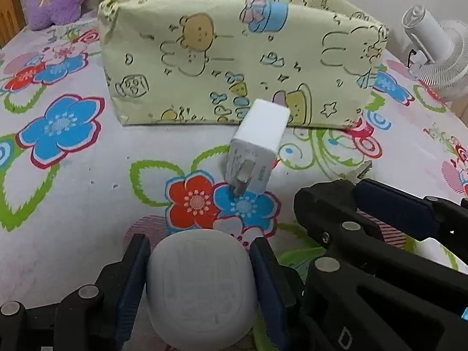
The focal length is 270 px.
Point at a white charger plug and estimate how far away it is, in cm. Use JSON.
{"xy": [254, 144], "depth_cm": 14.2}
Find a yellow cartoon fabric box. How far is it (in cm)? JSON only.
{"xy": [193, 45], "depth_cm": 15.2}
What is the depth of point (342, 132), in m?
0.208
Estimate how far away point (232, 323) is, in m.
0.088
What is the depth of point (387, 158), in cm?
18.9
